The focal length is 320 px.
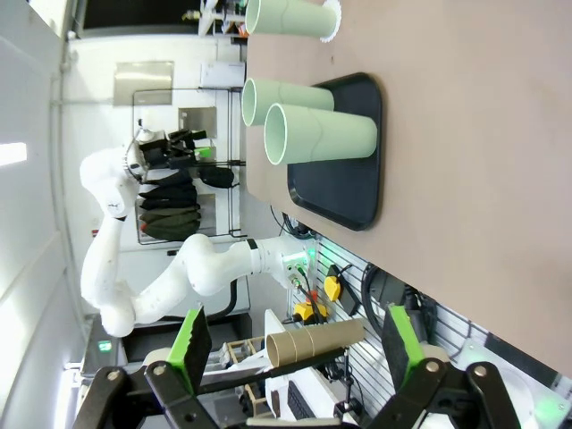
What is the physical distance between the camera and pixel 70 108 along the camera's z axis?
11.593 ft

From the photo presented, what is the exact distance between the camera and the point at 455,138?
13.38 inches

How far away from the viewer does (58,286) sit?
3.37m

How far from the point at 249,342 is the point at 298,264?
2.88 m

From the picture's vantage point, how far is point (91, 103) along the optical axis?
3610mm

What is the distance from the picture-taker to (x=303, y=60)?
0.67 m

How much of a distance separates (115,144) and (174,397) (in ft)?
14.81

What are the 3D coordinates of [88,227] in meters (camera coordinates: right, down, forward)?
(-2.804, 0.057, 3.966)

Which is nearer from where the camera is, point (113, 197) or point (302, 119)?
point (302, 119)

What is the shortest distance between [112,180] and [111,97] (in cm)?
389.1

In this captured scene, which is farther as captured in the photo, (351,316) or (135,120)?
(135,120)

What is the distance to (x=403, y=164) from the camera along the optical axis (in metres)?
0.43

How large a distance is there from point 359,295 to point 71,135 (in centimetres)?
444.5

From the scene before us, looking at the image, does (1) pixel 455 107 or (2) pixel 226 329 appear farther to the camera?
(2) pixel 226 329

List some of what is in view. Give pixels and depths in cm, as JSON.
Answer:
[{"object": "tray", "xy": [344, 179], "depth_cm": 57.1}, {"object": "table", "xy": [483, 134], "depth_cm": 30.2}]

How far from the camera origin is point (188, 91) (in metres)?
3.89

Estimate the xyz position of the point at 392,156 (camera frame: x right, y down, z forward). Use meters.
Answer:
(0.155, -0.098, 0.451)

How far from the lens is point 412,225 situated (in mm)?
426
